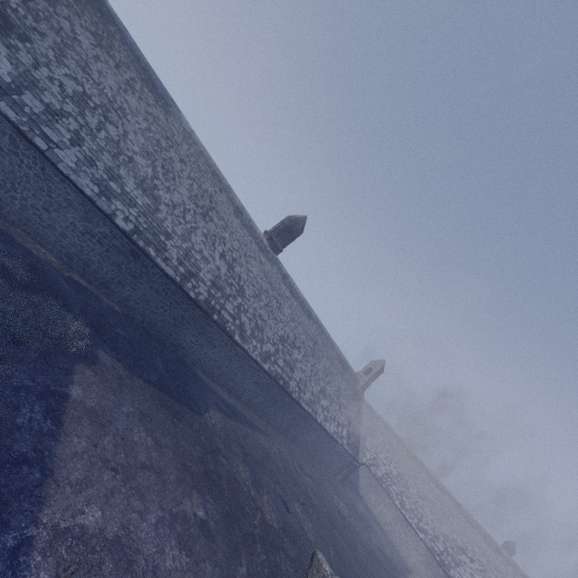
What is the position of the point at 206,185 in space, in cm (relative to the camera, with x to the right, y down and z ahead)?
(-529, -661, 1848)

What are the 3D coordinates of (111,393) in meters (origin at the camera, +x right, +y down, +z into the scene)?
(-5.73, 3.37, 9.34)

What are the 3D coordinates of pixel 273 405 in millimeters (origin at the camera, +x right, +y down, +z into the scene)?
(-1206, 8853, 22047)

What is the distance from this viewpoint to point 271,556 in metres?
10.6

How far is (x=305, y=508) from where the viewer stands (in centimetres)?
1688

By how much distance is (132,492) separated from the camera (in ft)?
24.1

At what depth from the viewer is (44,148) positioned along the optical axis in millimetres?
10789

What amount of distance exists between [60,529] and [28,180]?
1176cm

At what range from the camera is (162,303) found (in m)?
15.2

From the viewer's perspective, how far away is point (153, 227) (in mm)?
14281

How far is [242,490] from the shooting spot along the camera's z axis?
12117 mm

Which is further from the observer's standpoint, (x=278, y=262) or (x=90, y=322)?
(x=278, y=262)

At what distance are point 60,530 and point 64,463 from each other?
4.43 feet

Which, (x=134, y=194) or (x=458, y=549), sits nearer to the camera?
(x=134, y=194)

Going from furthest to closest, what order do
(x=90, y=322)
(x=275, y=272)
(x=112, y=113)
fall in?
(x=275, y=272), (x=112, y=113), (x=90, y=322)

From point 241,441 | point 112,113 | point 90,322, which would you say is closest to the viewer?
point 90,322

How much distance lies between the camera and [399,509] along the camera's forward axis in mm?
34000

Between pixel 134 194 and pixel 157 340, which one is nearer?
pixel 134 194

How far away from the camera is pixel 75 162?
1167cm

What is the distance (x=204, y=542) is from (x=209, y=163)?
19.2 m

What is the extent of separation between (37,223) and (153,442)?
9.78m

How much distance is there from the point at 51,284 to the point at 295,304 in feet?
59.8

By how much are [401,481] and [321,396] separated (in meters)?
22.0
